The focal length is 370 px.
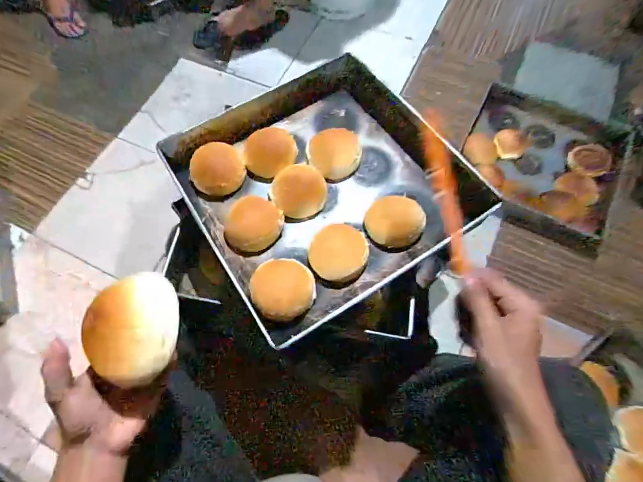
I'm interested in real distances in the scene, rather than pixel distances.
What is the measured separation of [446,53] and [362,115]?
2.918 ft

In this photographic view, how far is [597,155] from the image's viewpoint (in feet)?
3.659

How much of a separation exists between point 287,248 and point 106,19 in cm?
146.6

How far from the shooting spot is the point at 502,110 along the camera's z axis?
1.169m

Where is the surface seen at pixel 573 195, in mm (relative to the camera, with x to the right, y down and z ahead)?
(708, -129, 1126)

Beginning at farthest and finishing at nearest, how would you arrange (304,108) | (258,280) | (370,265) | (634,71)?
(634,71), (304,108), (370,265), (258,280)

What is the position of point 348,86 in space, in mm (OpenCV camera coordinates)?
(50, -311, 745)

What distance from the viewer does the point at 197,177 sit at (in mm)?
643

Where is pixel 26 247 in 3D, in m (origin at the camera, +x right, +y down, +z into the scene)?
(-0.859, 0.018, 0.976)

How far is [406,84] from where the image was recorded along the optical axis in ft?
4.401

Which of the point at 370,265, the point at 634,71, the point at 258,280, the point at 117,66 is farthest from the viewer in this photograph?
the point at 117,66

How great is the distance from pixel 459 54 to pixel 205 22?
989 mm

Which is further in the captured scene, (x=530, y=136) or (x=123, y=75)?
(x=123, y=75)

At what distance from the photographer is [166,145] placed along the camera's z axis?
624 millimetres

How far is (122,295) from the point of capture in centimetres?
32.2

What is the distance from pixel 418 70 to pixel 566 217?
26.59 inches

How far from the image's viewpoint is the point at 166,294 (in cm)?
33.2

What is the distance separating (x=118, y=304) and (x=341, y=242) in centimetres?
37.1

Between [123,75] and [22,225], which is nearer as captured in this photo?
[22,225]

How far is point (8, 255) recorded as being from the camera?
93.7cm

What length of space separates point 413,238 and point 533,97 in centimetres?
100.5

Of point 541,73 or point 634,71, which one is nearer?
point 634,71

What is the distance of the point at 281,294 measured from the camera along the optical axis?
1.832 feet
